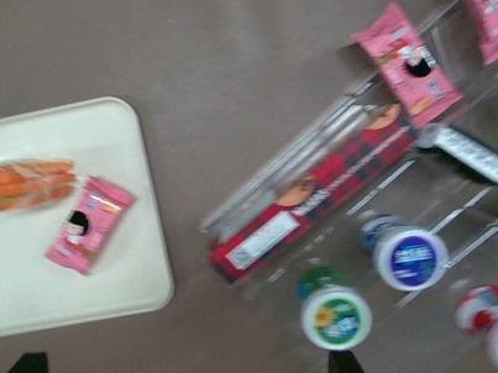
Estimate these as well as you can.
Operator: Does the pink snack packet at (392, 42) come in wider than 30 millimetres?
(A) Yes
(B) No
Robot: (A) Yes
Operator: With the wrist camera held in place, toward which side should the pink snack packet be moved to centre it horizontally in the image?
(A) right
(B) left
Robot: (B) left
